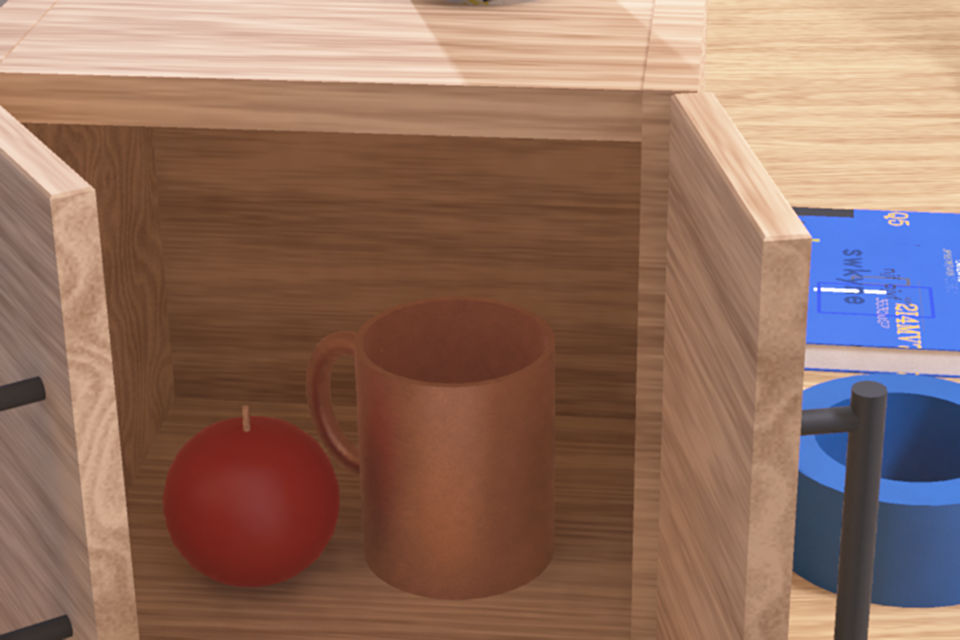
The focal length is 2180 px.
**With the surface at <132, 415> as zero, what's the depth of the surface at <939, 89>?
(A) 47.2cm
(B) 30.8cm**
(A) 47.2cm

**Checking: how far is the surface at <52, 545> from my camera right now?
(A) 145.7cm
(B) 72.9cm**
(B) 72.9cm

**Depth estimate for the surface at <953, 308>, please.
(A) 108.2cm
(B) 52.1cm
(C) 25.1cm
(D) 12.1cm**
(A) 108.2cm

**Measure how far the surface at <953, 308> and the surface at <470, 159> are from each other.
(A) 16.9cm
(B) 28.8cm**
(B) 28.8cm

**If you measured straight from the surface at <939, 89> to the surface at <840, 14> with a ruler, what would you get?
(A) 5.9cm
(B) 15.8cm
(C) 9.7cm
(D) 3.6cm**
(B) 15.8cm

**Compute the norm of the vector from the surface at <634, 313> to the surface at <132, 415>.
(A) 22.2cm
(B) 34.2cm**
(A) 22.2cm

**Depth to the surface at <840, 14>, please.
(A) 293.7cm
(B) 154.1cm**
(B) 154.1cm

